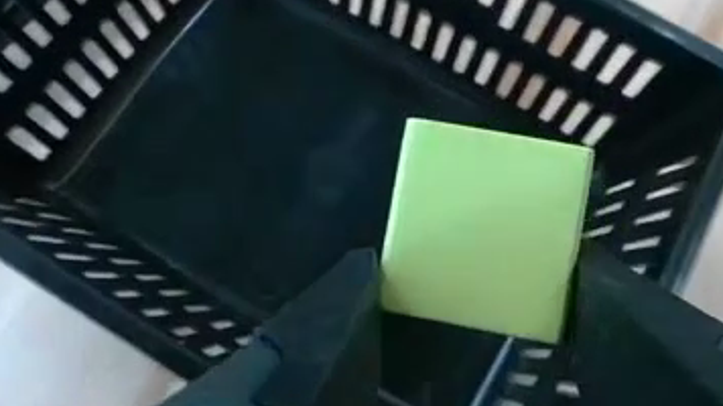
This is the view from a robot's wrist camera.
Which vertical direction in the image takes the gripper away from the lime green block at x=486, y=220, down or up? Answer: down
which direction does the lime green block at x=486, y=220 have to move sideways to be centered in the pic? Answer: left
